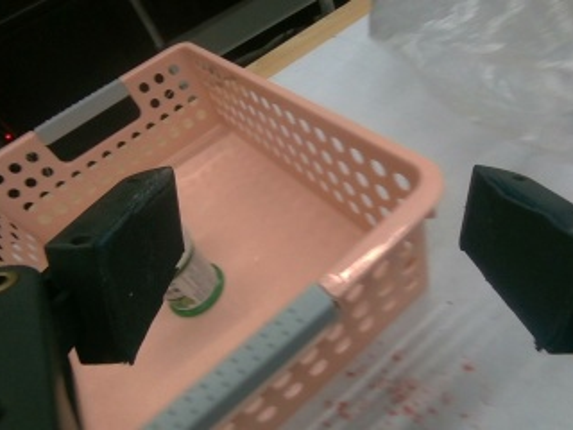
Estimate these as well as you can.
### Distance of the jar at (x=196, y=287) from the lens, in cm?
23.5 cm or so.

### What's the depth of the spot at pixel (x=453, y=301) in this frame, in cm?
It's about 19.6 cm away.

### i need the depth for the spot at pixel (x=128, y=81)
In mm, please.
329 mm.

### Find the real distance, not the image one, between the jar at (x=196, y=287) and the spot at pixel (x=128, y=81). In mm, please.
roughly 197 mm

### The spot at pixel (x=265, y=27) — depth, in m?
Estimated at 1.747 m.

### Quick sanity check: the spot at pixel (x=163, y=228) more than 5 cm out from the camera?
yes

